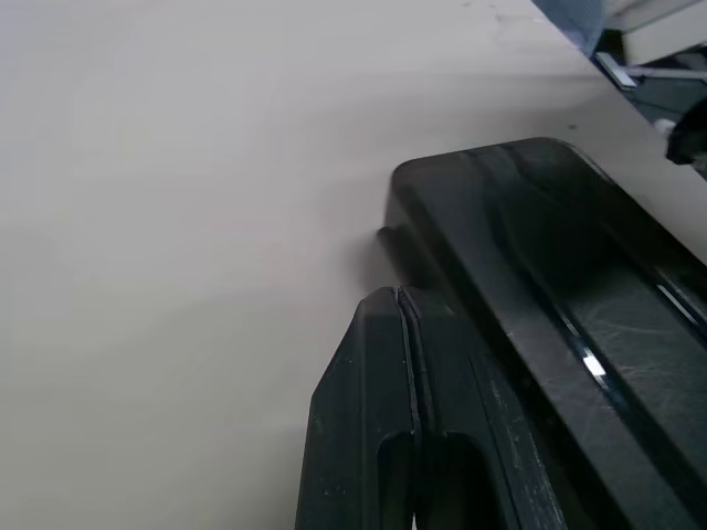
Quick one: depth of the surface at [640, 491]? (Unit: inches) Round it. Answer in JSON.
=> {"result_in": 3}
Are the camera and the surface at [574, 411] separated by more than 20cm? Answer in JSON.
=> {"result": false}
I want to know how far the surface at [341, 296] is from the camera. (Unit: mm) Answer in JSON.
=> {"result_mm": 142}
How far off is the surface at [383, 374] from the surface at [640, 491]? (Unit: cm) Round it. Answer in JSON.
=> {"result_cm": 6}
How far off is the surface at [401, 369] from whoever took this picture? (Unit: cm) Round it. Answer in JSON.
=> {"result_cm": 6}
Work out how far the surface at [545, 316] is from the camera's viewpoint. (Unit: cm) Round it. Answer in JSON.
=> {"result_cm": 10}
